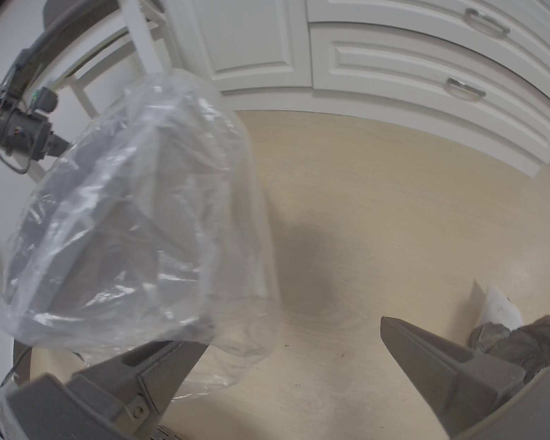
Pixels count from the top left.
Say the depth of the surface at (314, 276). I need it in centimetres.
Roughly 25.5 centimetres.

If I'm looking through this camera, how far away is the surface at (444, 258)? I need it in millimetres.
Roughly 217 millimetres.

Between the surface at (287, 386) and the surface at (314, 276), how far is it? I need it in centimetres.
Roughly 15.6 centimetres.

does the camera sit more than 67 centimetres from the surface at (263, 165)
No.

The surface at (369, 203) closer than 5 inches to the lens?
No.

